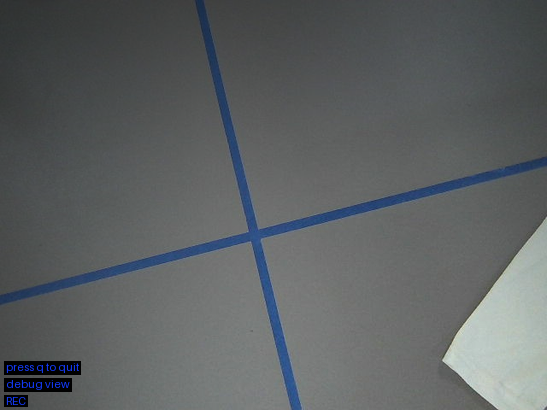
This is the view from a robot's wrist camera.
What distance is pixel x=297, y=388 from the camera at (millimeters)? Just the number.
387
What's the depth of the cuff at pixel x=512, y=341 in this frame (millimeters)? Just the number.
379
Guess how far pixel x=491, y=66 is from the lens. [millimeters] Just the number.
432
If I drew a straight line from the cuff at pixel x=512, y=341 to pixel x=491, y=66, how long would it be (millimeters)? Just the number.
287
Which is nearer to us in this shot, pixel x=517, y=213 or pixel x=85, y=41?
pixel x=517, y=213
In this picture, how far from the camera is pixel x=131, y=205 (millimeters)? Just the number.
430
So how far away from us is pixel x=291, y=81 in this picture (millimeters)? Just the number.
443
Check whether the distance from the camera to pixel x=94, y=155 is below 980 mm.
yes
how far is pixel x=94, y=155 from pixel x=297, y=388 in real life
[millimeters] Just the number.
327
